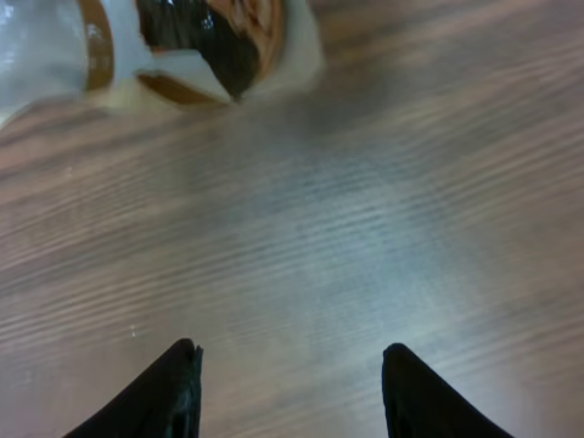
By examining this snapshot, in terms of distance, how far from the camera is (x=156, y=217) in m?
0.139

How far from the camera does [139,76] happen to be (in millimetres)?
87

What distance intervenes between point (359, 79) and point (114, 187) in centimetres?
8.7

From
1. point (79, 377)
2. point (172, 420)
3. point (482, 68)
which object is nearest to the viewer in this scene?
point (172, 420)

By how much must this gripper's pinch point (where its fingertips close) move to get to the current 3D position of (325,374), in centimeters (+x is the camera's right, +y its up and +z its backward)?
(1.3, -3.8, -8.8)

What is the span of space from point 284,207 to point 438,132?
5.6cm

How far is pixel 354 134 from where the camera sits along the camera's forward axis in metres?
0.125

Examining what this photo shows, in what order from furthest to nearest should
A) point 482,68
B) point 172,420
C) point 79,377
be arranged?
point 79,377, point 482,68, point 172,420

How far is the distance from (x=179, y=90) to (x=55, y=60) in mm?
48

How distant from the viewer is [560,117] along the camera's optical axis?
122 millimetres

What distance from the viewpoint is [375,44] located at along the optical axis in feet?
0.365

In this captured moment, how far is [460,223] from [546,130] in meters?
0.041

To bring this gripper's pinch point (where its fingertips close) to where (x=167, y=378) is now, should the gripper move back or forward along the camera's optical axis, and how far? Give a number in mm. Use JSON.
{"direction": "back", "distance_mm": 20}

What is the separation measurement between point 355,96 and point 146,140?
6.6 centimetres

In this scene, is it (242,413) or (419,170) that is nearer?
(419,170)

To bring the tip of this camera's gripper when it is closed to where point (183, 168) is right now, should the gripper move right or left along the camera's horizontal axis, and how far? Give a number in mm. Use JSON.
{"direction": "left", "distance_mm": 38}

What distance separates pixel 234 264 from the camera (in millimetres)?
150

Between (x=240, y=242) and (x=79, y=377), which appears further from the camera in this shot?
(x=79, y=377)

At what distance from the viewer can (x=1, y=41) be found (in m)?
0.108

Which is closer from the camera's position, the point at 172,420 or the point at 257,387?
the point at 172,420

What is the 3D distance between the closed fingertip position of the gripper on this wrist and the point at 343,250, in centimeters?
6.0

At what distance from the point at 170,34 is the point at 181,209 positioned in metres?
0.067

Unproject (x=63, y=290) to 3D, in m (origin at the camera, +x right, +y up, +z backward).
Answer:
(-0.089, -0.028, -0.155)

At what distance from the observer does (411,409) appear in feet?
0.231

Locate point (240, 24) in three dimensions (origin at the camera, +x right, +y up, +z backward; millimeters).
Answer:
(-11, 40, -81)

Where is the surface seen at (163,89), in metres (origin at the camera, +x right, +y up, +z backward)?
(-0.029, 0.030, -0.091)

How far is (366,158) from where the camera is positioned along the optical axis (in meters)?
0.129
